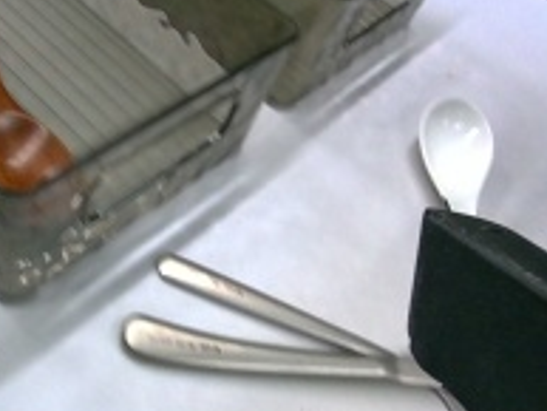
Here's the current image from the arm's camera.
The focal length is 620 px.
Pixel 182,293 — depth? [m] A rough figure will do.
0.26 meters
Pixel 131,208 — depth? [m] A rough figure will do.
0.25 meters
Pixel 335,114 — depth? [m] A rough figure will do.
0.36 meters
Pixel 182,369 — depth? [m] A rough figure will do.
0.24 meters
Pixel 247,381 — depth? [m] A rough figure will do.
0.25 meters
Pixel 120,202 — depth? [m] A rough figure will do.
0.24 meters
Guess how far pixel 466,140 is from the lens. [m] A rough figure will do.
0.36 meters
